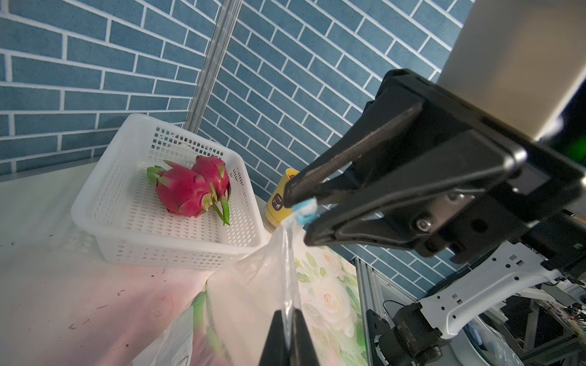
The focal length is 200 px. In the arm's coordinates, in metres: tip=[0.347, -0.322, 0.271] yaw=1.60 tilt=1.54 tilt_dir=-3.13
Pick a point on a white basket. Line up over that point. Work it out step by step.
White basket: at (119, 210)
Where the gripper would land: (286, 312)
Gap right in the picture ~ -0.208 m
Gap up in the picture ~ 0.256 m
Picture right, in the arm's axes = (cos(yaw), sin(yaw)) = (cos(1.60), sin(1.60)) = (-0.029, 1.000)
Picture up, in the arm's axes = (-sin(yaw), cos(yaw)) = (-1.000, -0.029)
Move = gap right * picture right + gap up * picture up = -0.208 * (-0.029, 1.000) + 0.256 * (-1.000, -0.029) = (-0.250, -0.215) m
New position = tip + move = (0.347, -0.322) + (-0.250, -0.215) = (0.097, -0.537) m
Length of the move = sqrt((-0.250)**2 + (-0.215)**2) = 0.330 m
Lined up before moving (within 0.02 m)? 0.330 >= 0.02, so no
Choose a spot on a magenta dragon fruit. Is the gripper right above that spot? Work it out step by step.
Magenta dragon fruit: at (184, 191)
Where the gripper would land: (286, 312)
Gap right in the picture ~ -0.122 m
Gap up in the picture ~ 0.282 m
Picture right, in the arm's axes = (cos(yaw), sin(yaw)) = (cos(1.60), sin(1.60)) = (-0.029, 1.000)
Picture up, in the arm's axes = (-sin(yaw), cos(yaw)) = (-1.000, -0.029)
Move = gap right * picture right + gap up * picture up = -0.122 * (-0.029, 1.000) + 0.282 * (-1.000, -0.029) = (-0.278, -0.130) m
New position = tip + move = (0.347, -0.322) + (-0.278, -0.130) = (0.069, -0.452) m
Length of the move = sqrt((-0.278)**2 + (-0.130)**2) = 0.307 m
Lined up (within 0.02 m)? 0.307 >= 0.02, so no
